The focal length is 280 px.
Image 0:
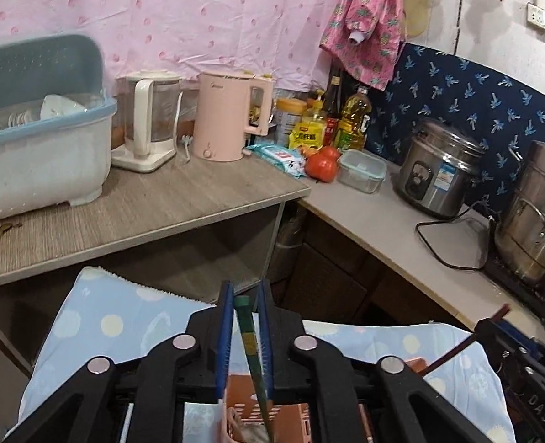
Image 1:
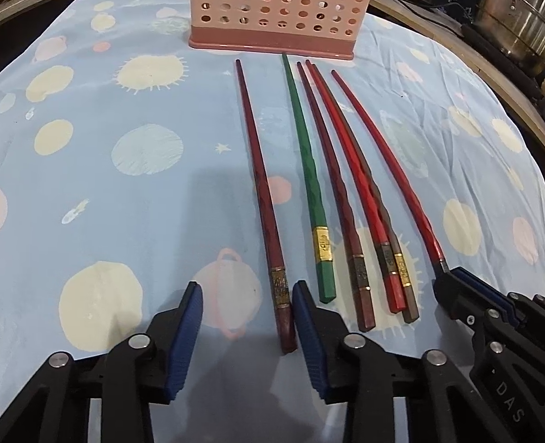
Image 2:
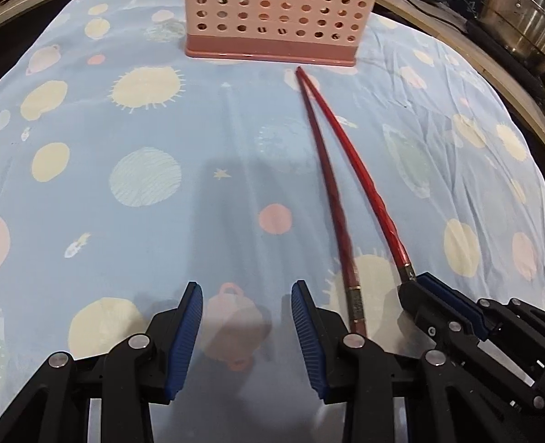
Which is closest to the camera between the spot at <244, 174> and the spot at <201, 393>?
the spot at <201, 393>
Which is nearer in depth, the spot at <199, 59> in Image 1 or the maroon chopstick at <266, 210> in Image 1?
the maroon chopstick at <266, 210> in Image 1
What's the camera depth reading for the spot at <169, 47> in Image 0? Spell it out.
twenty-four inches
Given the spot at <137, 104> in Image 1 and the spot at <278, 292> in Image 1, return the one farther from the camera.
the spot at <137, 104> in Image 1
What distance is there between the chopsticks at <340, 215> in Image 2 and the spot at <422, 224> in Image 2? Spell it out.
three inches
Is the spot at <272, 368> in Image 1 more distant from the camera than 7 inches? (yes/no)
no
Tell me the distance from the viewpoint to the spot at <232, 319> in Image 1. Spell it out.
five inches
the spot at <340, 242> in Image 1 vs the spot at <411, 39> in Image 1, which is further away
the spot at <411, 39> in Image 1
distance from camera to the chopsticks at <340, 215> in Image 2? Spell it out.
seven inches
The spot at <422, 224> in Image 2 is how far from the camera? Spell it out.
seven inches
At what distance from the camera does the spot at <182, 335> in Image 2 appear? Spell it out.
three inches
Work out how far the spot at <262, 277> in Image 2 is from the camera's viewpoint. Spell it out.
six inches
